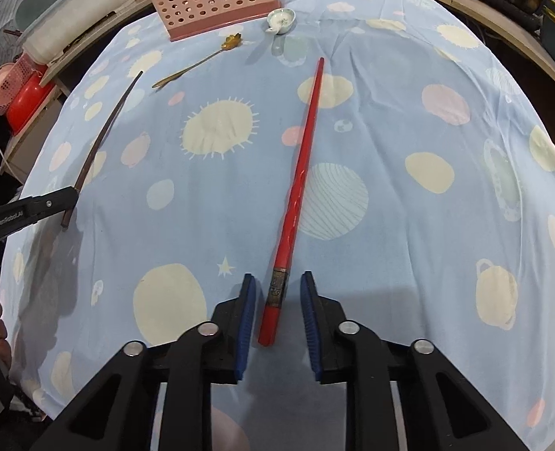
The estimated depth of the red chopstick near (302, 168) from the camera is 0.150 m.
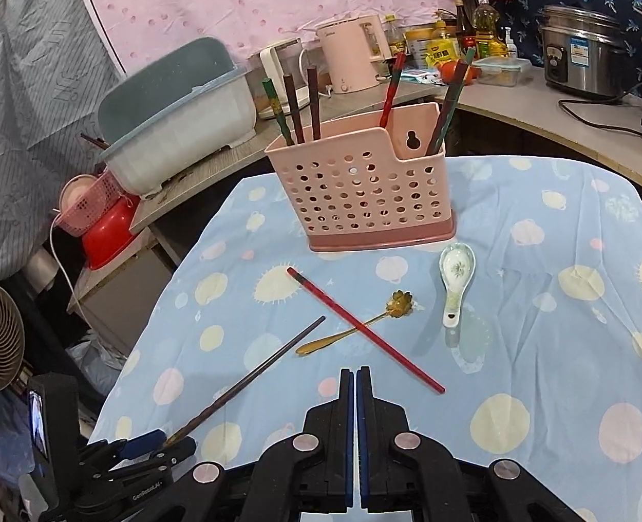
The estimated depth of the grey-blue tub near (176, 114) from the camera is 0.619 m.
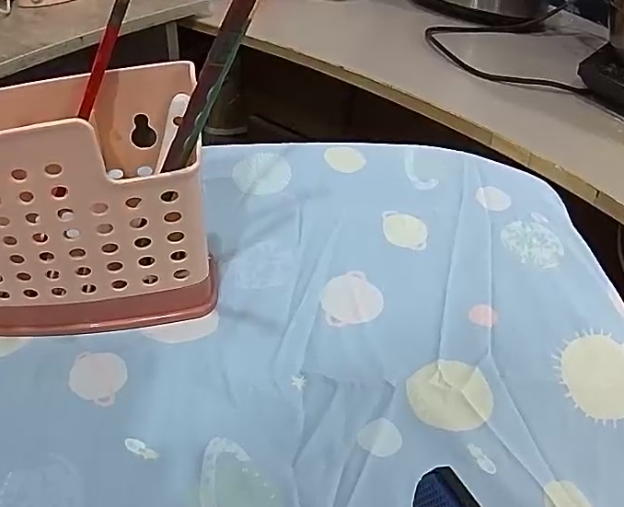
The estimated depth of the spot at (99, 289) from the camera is 0.324 m.
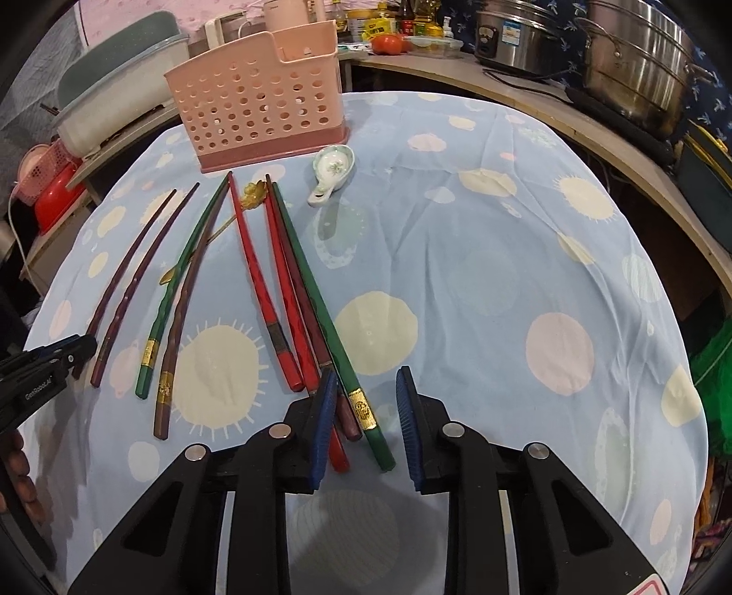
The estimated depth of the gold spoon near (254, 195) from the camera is 0.213 m.
